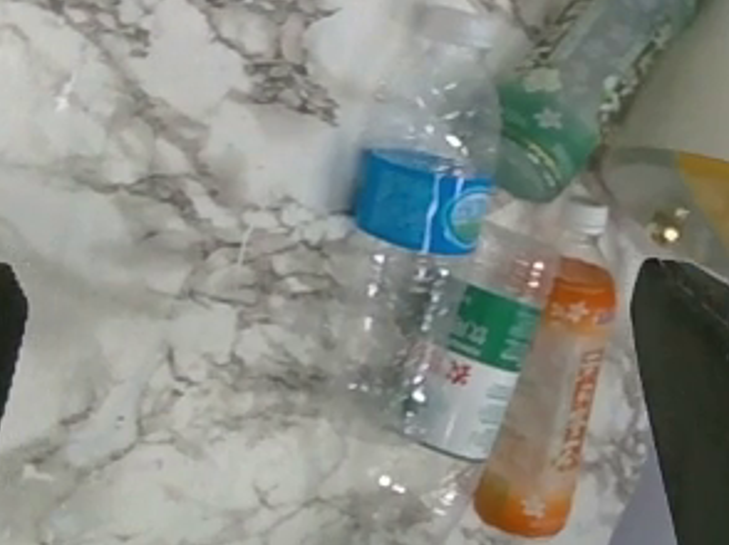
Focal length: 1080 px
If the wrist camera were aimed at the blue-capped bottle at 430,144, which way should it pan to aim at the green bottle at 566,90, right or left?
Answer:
right
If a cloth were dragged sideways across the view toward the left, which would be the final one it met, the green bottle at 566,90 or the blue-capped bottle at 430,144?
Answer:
the blue-capped bottle
